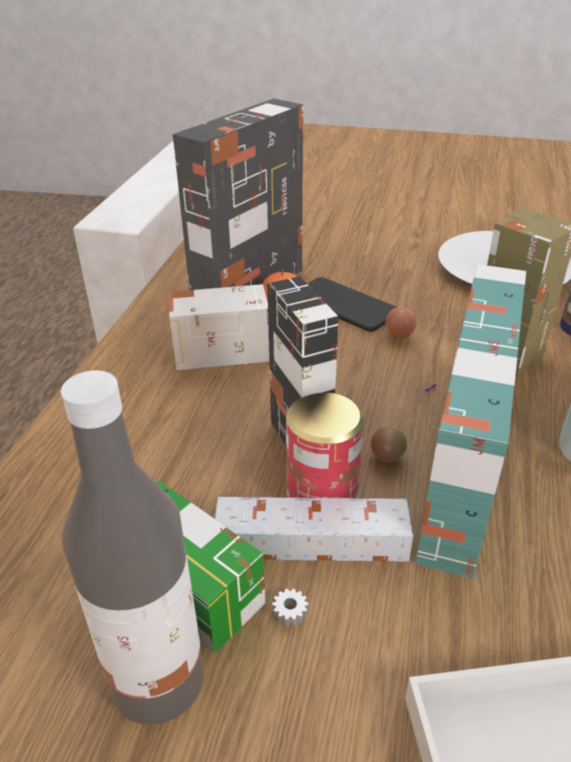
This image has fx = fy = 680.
range to the gear seen at <290, 614>: 58.5 cm
camera-nearest of the box seen at <320, 527> and the ball seen at <401, 322>: the box
the point at <468, 269> camera distance: 109.3 cm
